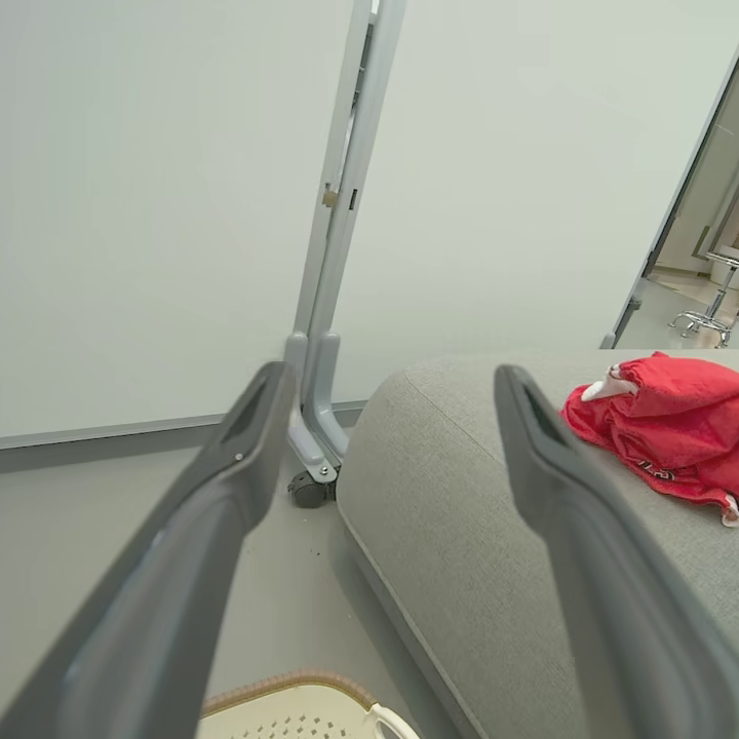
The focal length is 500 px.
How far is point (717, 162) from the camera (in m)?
3.780
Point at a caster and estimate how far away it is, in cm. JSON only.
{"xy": [311, 494], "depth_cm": 84.6}
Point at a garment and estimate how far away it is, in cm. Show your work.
Location: (703, 429)
Opposite edges: (680, 497), (718, 364)
Size in the image = √((718 - 680)² + (497 - 364)²) = 138 px
Actual size ≈ 12.8 cm
Depth = focal length × actual size / size in the image = 500 × 12.8 / 138 = 46.4 cm
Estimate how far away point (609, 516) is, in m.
0.070
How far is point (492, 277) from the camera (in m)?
1.109
